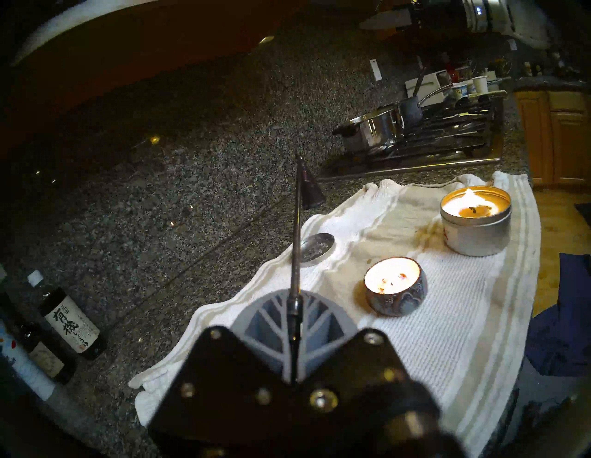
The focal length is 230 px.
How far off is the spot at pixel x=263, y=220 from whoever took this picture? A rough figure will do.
0.64 m
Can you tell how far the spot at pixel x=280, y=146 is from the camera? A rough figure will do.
0.72 m
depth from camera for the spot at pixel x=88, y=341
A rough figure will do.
0.35 m
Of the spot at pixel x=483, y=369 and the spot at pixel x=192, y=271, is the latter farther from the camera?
Yes
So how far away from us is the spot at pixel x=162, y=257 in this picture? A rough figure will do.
0.52 m
